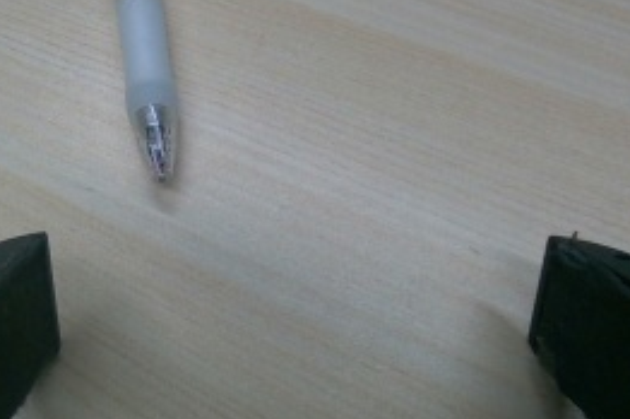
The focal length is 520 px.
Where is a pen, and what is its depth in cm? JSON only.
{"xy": [150, 85], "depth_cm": 12.1}
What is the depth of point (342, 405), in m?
0.097
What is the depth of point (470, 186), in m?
0.118
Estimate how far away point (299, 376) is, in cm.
9.9
